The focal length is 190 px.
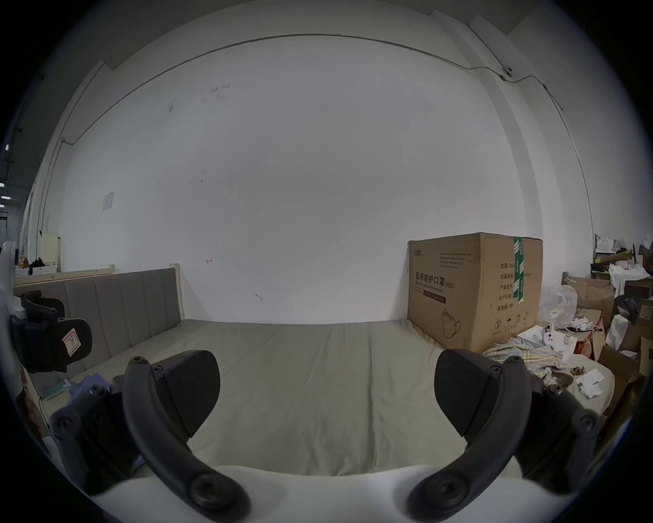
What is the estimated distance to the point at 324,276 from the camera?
3.677 ft

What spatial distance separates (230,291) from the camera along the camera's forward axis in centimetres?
110.2

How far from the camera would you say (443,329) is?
2.451ft

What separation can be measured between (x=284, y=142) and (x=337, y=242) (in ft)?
2.391

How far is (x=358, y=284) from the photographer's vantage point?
1130 millimetres

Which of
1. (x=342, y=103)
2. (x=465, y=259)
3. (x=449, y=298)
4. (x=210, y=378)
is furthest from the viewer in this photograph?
(x=342, y=103)

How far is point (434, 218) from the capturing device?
110.8cm

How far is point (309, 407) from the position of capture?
0.428 m

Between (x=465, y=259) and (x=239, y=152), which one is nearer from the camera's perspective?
(x=465, y=259)

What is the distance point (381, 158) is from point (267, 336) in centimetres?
123.5

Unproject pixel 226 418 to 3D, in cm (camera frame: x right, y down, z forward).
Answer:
(-25.8, 40.3, 34.6)

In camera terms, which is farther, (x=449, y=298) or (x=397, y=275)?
(x=397, y=275)

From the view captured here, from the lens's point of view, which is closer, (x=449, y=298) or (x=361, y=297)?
(x=449, y=298)

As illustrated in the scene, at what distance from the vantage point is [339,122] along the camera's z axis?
1060mm

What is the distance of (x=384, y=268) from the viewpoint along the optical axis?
3.716ft

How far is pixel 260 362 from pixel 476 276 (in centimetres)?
87.2

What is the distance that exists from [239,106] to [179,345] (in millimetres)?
1592

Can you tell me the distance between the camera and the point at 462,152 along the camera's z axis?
1.064 m

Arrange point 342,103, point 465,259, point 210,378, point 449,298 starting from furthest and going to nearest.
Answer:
1. point 342,103
2. point 449,298
3. point 465,259
4. point 210,378

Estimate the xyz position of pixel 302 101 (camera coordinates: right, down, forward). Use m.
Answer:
(-0.167, -1.118, 1.047)

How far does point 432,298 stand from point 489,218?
0.901 metres

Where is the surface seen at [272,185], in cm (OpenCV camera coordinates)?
(-32.4, -45.9, 108.1)

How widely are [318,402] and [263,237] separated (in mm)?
909
